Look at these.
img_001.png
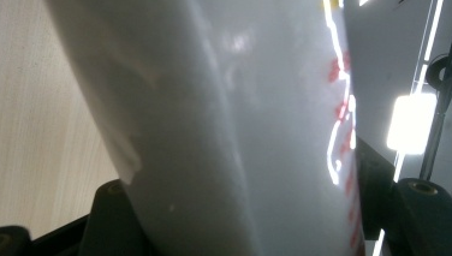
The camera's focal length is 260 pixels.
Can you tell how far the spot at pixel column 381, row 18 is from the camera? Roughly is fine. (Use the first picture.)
Close to 161 centimetres.
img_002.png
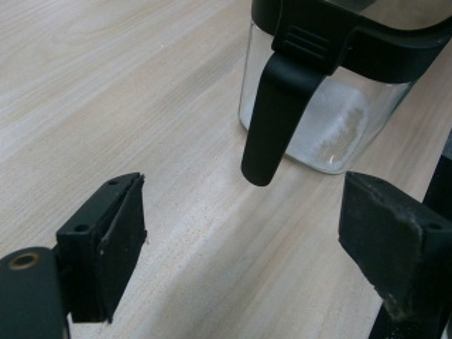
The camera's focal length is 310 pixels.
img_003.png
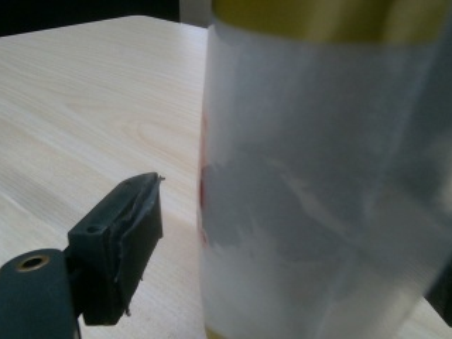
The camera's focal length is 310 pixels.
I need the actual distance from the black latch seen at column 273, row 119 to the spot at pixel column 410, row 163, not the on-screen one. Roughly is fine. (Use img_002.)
approx 11 centimetres
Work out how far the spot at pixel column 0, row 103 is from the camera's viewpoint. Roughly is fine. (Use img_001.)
Its depth is about 16 centimetres.
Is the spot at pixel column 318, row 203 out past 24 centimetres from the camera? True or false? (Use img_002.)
false
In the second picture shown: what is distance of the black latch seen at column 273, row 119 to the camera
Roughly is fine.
Roughly 11 centimetres.
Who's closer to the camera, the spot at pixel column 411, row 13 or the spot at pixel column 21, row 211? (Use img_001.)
I'd say the spot at pixel column 21, row 211.
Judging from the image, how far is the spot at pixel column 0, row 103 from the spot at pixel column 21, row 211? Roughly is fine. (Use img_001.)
Roughly 8 centimetres in a straight line.
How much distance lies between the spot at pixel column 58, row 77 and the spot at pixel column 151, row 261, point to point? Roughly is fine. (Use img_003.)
30 centimetres
